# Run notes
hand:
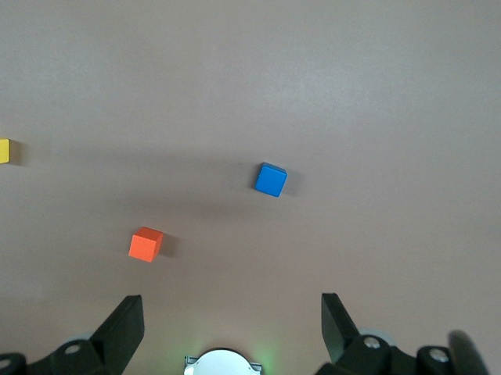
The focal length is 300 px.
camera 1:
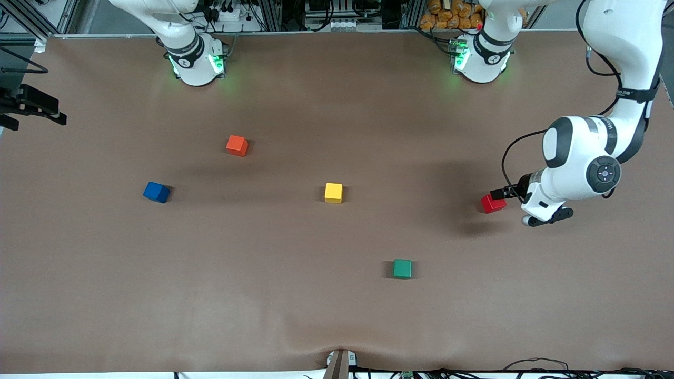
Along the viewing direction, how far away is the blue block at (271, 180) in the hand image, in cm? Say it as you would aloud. Fifty-eight centimetres
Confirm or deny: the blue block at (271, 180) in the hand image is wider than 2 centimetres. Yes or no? Yes
